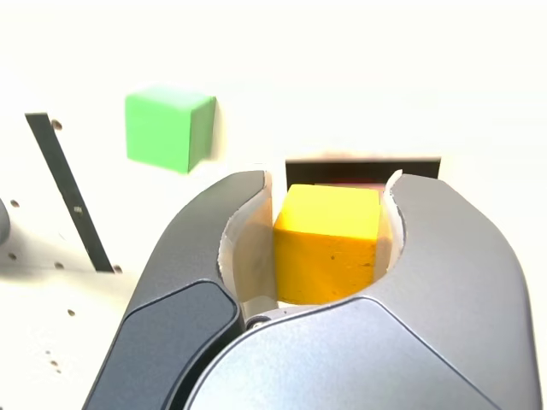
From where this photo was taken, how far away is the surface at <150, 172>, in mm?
249 mm
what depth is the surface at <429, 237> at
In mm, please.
74 mm
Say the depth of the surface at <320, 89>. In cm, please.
19.8 cm
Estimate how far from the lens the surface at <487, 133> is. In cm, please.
19.4 cm
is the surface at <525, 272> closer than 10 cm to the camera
Nope
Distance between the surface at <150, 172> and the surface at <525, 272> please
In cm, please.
27.8 cm
